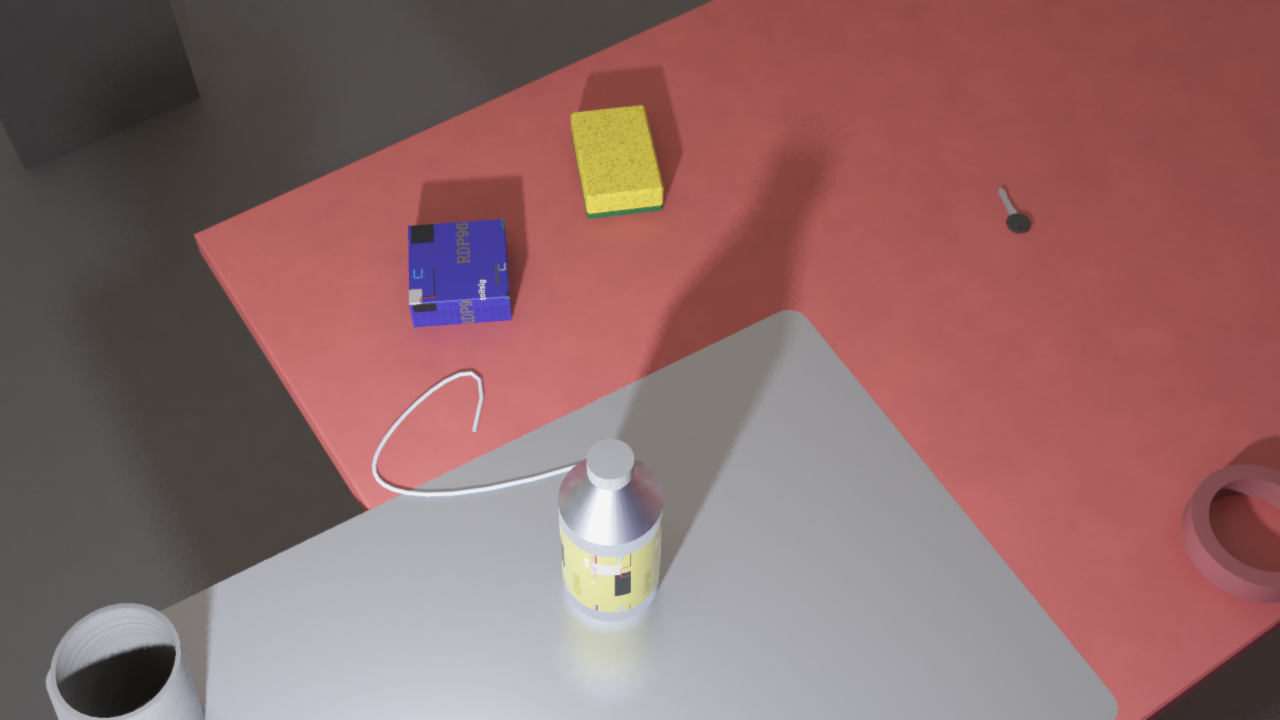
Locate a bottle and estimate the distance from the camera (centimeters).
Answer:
(610, 532), 94.0 centimeters

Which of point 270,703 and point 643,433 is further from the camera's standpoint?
point 643,433

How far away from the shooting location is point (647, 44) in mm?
1371

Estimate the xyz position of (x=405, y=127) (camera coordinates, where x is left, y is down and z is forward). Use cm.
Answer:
(40.2, -39.9, 253.0)

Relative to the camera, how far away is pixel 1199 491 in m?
1.076

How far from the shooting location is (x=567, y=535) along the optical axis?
96.4cm

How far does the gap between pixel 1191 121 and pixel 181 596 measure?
142.9 centimetres

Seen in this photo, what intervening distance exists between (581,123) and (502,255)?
0.529 feet

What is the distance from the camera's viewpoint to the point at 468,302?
1.161 meters

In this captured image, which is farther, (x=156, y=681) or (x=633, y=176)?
(x=633, y=176)

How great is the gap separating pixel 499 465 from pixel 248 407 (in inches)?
46.87

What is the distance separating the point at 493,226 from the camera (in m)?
1.202

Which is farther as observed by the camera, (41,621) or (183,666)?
(41,621)

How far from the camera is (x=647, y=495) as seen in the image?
94.8 cm

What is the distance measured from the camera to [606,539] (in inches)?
37.10

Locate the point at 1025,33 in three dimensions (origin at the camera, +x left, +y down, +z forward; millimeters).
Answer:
(-362, -307, 1386)

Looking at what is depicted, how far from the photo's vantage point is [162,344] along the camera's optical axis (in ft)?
7.425

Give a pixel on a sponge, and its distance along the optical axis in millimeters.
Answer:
(616, 162), 1248 millimeters

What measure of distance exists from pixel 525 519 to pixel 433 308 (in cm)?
19.4
